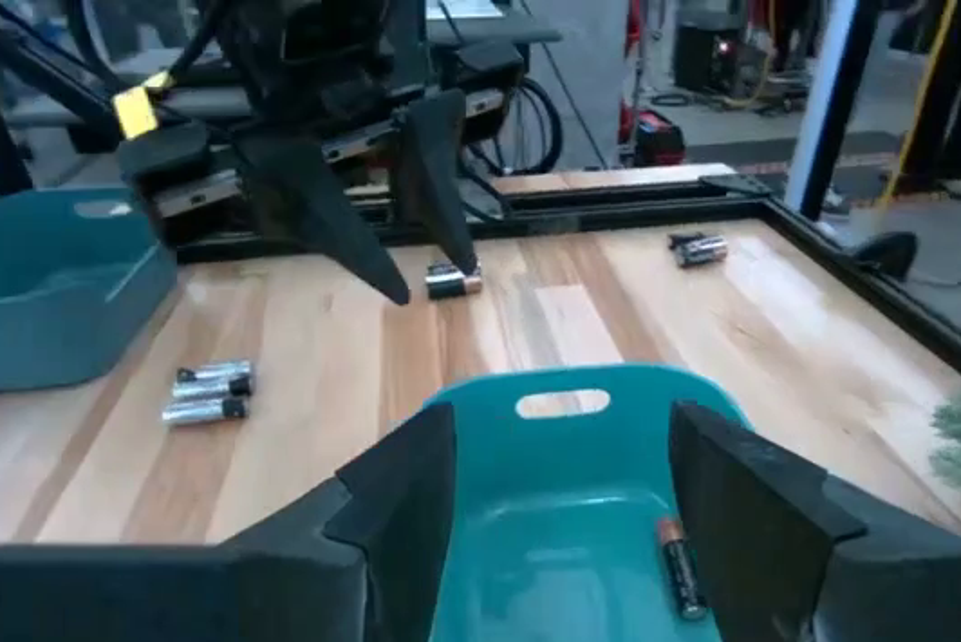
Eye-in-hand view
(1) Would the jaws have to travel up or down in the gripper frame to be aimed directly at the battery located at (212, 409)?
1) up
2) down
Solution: 2)
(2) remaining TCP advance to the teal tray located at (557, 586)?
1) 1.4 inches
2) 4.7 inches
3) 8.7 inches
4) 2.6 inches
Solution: 2)
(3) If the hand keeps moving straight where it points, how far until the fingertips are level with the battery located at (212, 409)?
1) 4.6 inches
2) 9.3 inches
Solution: 2)
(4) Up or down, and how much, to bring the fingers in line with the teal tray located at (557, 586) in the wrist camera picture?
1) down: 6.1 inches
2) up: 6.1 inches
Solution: 1)
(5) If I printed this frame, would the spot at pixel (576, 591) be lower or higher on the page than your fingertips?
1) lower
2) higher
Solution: 1)
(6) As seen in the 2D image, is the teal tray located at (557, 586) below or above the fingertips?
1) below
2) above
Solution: 1)
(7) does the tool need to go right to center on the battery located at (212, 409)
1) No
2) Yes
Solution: 1)
